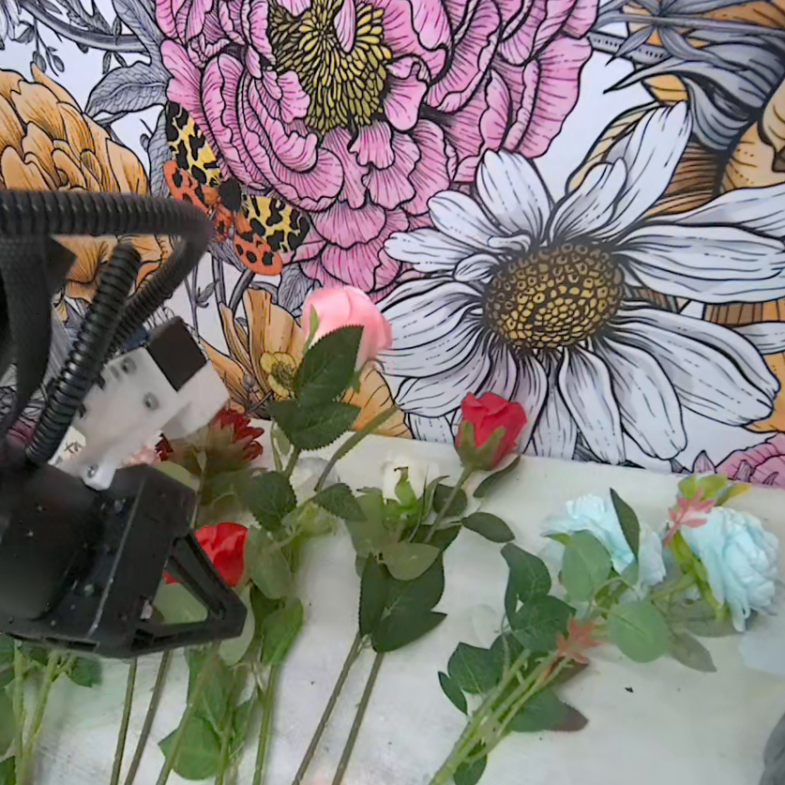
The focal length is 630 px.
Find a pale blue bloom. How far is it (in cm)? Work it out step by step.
Position in the image: (732, 544)
Edge pixels: (707, 582), (776, 540)
Apparent size = √((776 - 707)² + (582 - 540)²) = 81 px
Physical size ≈ 4.5 cm
Distance from the camera = focal length · physical size / apparent size = 630 · 4.5 / 81 = 35.0 cm
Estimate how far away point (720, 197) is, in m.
0.39
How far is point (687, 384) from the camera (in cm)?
46.7
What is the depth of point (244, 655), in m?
0.44
